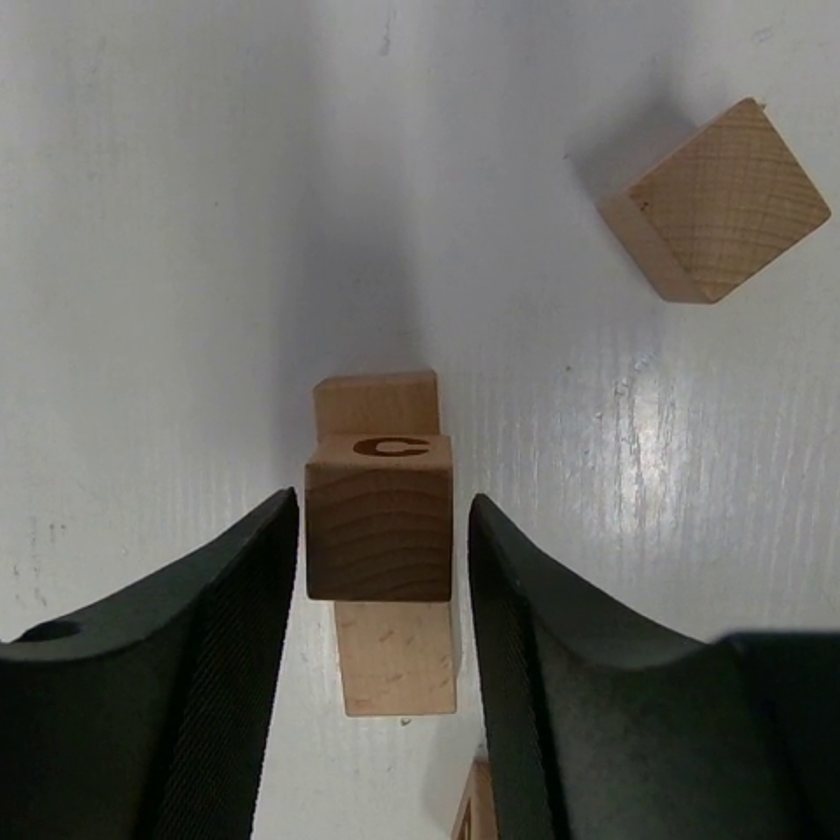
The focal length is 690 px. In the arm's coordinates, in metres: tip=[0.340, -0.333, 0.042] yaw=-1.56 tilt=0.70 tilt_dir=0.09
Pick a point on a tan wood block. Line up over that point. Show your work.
Tan wood block: at (396, 646)
Going straight down, the gripper lands at: (379, 505)
Error right in the picture ≈ 0.003 m
Error up in the picture ≈ -0.043 m
Picture right, in the arm's axes = (cos(yaw), sin(yaw)) = (cos(-1.56), sin(-1.56)) = (0.011, -1.000)
Picture up, in the arm's axes = (-sin(yaw), cos(yaw)) = (1.000, 0.011)
Move = error right × picture right + error up × picture up = 0.003 × (0.011, -1.000) + (-0.043) × (1.000, 0.011) = (-0.043, -0.003) m
Goal = tip + move = (0.340, -0.333) + (-0.043, -0.003) = (0.297, -0.336) m
Length of the move = √((-0.043)² + (-0.003)²) = 0.043 m
Lined up to begin with (within 0.02 m)? 0.043 ≥ 0.02, so no
